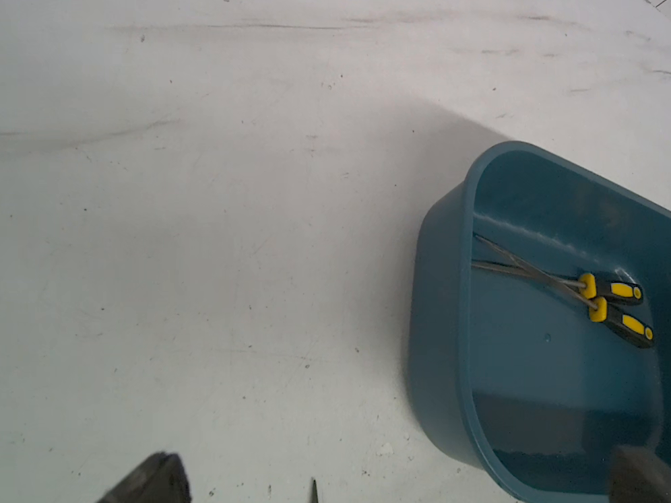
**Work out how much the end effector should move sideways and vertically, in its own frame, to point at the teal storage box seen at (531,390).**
right: 9.4 cm, down: 13.6 cm

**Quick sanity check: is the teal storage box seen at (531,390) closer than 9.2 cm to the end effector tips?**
nope

